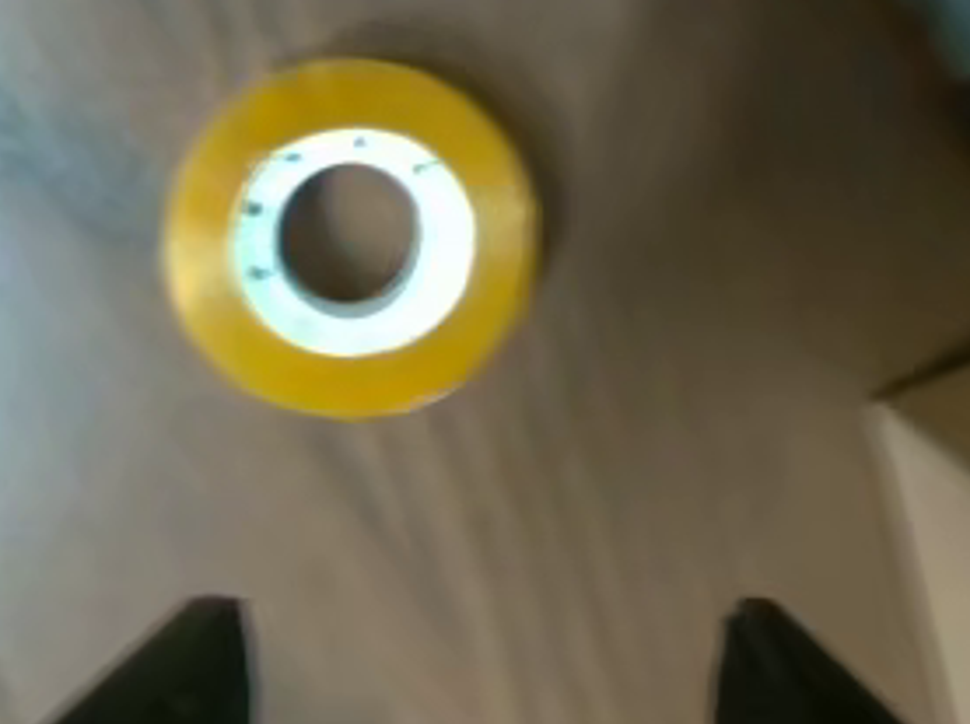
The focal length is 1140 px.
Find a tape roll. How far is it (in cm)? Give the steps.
Position in the image: (330, 358)
Edges: (166, 239), (537, 239)
Size in pixels = 537 - 166 = 371 px
Actual size ~ 5.6 cm
Depth = focal length * actual size / size in pixels = 1140 * 5.6 / 371 = 17.2 cm
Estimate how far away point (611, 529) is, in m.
0.211
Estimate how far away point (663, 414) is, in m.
0.208
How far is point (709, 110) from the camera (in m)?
0.197
